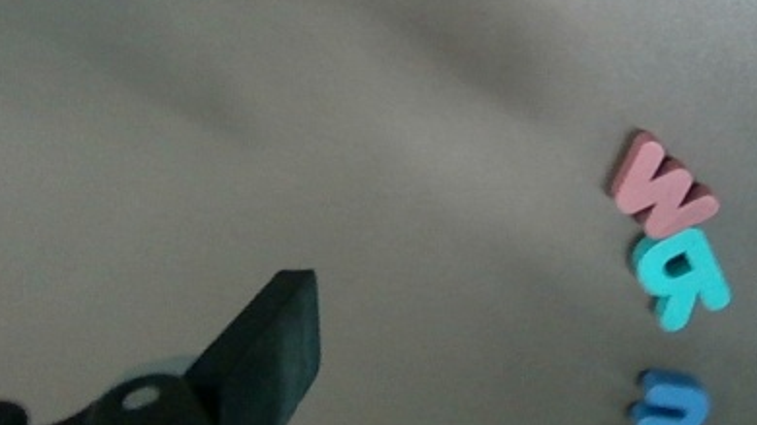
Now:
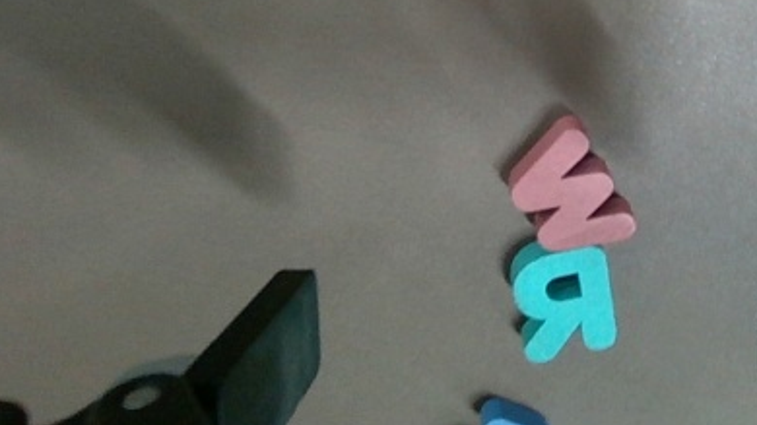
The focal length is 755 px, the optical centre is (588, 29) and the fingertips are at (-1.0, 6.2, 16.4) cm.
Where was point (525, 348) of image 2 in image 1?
[660, 322]
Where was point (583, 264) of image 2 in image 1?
[686, 244]
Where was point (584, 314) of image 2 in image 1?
[699, 284]
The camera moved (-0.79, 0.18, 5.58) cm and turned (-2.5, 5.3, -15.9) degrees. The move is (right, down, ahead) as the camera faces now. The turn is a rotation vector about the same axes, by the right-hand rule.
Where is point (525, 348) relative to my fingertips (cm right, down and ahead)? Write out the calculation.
In image 1: (660, 322)
Lens distortion: small
With the camera's turn undone = (660, 322) rotated by (2.5, -5.3, 15.9) degrees = (513, 284)
Shift in y = 284 - 348 = -64 px
Pixels from centre = 284 - 29 = 255 px
Depth = (focal length * move down - pixels from centre * move ahead) / shift = (755 * 0.18 - 255 * 5.58) / (-64) = (135.9 - 1422.9) / (-64) = -1287 / (-64) = 20.1 cm
Right of the camera = (x - centre x) * depth / focal length = (525 - 588) * 20.1 / 755 = -1.7 cm
Down from the camera = (y - centre y) * depth / focal length = (348 - 29) * 20.1 / 755 = 8.5 cm
From the fingertips = (right, down, depth) - fingertips = (-1.7, 8.5, 20.1) - (-1.0, 6.2, 16.4) = (-0.7, 2.3, 3.7) cm
Would closing now pinch that exact spot? no
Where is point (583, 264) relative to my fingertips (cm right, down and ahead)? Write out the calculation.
In image 1: (686, 244)
Lens distortion: small
With the camera's turn undone = (686, 244) rotated by (2.5, -5.3, 15.9) degrees = (559, 217)
Shift in y = 217 - 264 = -47 px
Pixels from centre = 217 - 29 = 188 px
Depth = (focal length * move down - pixels from centre * move ahead) / shift = (755 * 0.18 - 188 * 5.58) / (-47) = (135.9 - 1049.04) / (-47) = -913.14 / (-47) = 19.4 cm
Right of the camera = (x - centre x) * depth / focal length = (583 - 588) * 19.4 / 755 = -0.1 cm
Down from the camera = (y - centre y) * depth / focal length = (264 - 29) * 19.4 / 755 = 6.0 cm
From the fingertips = (right, down, depth) - fingertips = (-0.1, 6.0, 19.4) - (-1.0, 6.2, 16.4) = (0.9, -0.2, 3.0) cm
Would closing now pinch that exact spot? no
